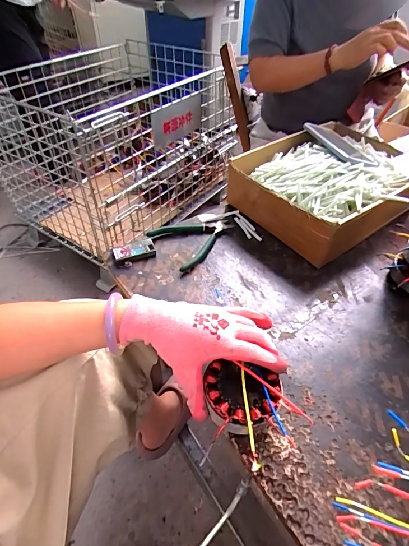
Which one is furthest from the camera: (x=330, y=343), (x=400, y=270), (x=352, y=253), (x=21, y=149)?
(x=21, y=149)

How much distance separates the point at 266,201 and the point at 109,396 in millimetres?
385

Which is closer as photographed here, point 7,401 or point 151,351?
point 7,401

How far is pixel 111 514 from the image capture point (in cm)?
76.3

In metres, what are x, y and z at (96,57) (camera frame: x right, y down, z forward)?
(-0.516, -1.025, 1.585)

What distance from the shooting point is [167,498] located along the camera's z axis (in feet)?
2.574

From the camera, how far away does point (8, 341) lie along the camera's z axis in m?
0.350

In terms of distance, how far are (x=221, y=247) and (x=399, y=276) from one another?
11.06 inches

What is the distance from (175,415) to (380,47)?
0.874m

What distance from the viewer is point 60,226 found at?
1239 millimetres

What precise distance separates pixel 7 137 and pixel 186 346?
3.751ft

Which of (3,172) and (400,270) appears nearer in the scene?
(400,270)

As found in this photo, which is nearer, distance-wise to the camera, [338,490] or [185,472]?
[338,490]

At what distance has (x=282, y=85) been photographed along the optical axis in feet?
3.026

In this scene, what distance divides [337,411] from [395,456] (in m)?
0.067

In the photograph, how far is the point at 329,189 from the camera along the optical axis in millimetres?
553

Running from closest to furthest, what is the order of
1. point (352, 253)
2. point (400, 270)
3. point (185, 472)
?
point (400, 270)
point (352, 253)
point (185, 472)

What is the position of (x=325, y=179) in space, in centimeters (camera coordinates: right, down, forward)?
(20.6, -16.0, 56.8)

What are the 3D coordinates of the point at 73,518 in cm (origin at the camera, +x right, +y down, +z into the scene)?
(-17.1, 31.9, 43.4)

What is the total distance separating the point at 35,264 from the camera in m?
1.360

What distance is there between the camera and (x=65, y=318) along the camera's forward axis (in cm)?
35.8

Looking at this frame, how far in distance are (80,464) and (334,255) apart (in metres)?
0.476

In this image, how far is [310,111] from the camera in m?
0.910
